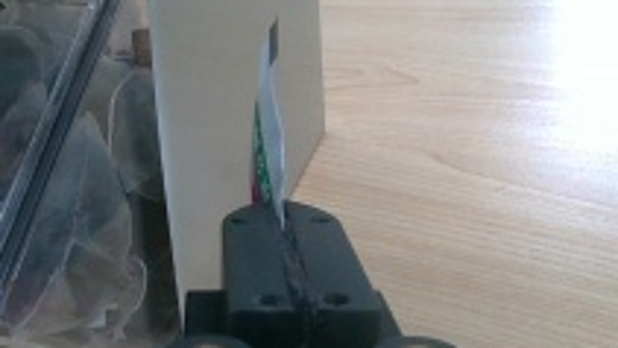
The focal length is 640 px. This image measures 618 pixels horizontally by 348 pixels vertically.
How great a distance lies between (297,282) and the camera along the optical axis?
3.41 inches

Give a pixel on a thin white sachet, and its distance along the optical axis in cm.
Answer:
(267, 138), 12.5 cm

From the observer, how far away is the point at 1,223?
0.377 ft

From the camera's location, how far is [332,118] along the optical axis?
281 millimetres

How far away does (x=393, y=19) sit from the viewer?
0.339 metres

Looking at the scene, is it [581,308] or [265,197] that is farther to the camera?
[581,308]

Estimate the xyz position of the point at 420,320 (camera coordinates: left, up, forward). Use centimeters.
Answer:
(-3.4, -4.6, 20.1)

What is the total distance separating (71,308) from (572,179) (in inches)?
7.19

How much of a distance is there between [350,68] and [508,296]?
14.2 cm

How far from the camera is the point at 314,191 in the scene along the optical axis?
24.8cm

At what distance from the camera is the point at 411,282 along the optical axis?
0.212 metres

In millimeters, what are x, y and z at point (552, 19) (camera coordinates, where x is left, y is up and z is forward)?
(-114, 73, 326)

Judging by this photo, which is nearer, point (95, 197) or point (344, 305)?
point (344, 305)

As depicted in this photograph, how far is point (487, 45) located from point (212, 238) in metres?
0.188

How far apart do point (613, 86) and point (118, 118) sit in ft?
0.711

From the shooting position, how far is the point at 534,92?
283 mm

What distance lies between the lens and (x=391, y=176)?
0.822 feet

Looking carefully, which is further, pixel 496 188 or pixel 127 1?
pixel 496 188
